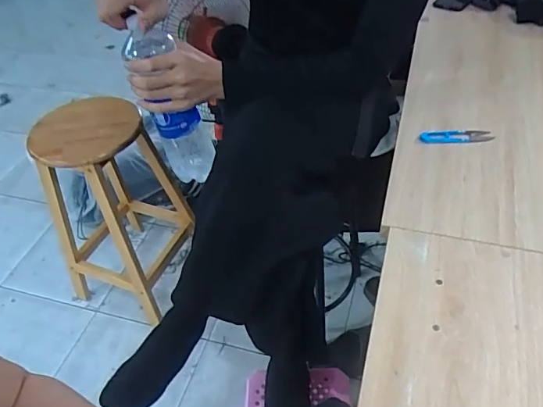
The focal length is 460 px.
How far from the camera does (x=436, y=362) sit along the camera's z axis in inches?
20.08

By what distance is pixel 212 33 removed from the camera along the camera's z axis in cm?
126.9

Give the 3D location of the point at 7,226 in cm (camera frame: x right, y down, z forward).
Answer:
(-99.7, 8.8, 174.1)

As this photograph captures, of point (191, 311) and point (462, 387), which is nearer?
point (462, 387)

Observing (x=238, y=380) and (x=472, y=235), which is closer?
(x=472, y=235)

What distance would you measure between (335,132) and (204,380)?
2.808 feet

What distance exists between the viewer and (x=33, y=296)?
59.16 inches

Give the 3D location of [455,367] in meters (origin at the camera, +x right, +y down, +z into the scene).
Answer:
(0.201, 0.180, 0.504)

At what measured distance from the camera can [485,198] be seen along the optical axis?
67.5 centimetres

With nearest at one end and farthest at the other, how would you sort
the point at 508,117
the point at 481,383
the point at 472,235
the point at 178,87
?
the point at 481,383, the point at 472,235, the point at 178,87, the point at 508,117

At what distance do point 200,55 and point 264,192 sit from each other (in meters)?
0.271

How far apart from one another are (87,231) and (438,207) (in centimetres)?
134.5

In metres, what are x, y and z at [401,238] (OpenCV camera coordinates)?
(0.179, 0.048, 0.633)

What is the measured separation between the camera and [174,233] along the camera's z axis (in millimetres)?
1693

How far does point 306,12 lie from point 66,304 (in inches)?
45.29

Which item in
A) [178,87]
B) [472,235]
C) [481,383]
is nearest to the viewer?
[481,383]

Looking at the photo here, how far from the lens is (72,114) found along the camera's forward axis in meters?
1.164

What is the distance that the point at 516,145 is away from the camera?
75.7 centimetres

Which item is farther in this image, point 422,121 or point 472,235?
point 422,121

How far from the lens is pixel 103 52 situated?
8.409ft

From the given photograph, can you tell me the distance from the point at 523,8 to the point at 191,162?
0.797 meters

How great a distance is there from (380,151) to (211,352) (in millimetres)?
754

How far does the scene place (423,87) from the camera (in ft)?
2.828
